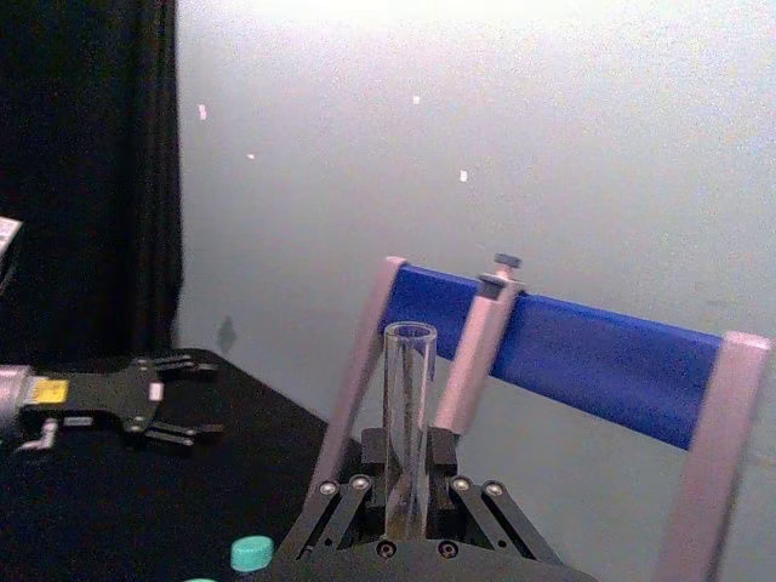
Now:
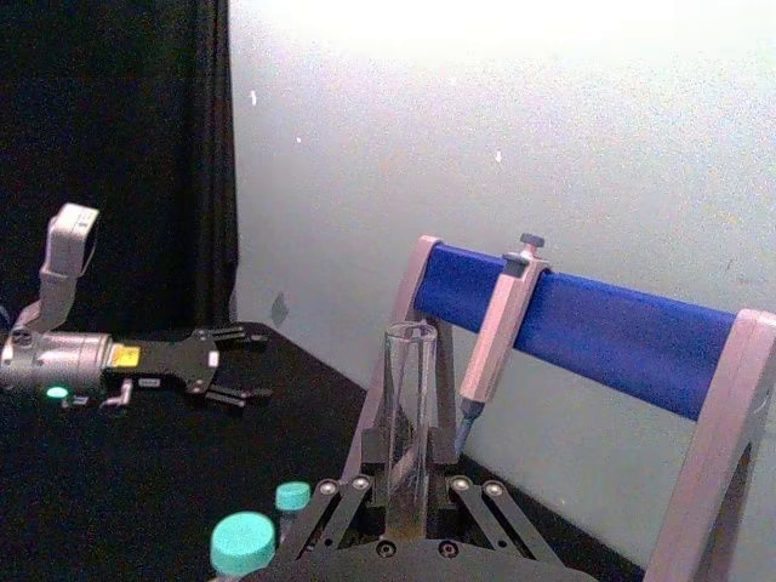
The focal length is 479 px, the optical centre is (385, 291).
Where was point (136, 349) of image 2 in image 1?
[62, 383]
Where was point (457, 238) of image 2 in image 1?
[421, 261]
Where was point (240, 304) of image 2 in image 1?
[183, 331]
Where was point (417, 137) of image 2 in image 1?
[378, 156]
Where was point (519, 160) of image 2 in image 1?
[485, 181]
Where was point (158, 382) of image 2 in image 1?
[88, 420]
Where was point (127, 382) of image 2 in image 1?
[51, 422]
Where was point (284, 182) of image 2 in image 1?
[234, 200]
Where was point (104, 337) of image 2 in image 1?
[23, 370]
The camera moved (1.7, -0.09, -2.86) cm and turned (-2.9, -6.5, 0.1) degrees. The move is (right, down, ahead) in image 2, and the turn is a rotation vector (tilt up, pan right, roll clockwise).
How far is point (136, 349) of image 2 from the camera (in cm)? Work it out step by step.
Same point in image 1: (62, 383)
Lens distortion: small
With the camera's turn undone = (62, 383) rotated by (2.9, 6.5, -0.1) degrees = (138, 353)
Parallax in y = 353 − 349 = 4 px, too small to triangulate
Estimated depth ≈ 45.2 cm
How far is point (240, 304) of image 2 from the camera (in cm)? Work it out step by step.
Same point in image 1: (183, 331)
Lens distortion: small
With the camera's turn undone = (183, 331) rotated by (2.9, 6.5, -0.1) degrees = (245, 306)
Parallax in x = 245 − 240 = 5 px, too small to triangulate
Estimated depth ≈ 109.4 cm
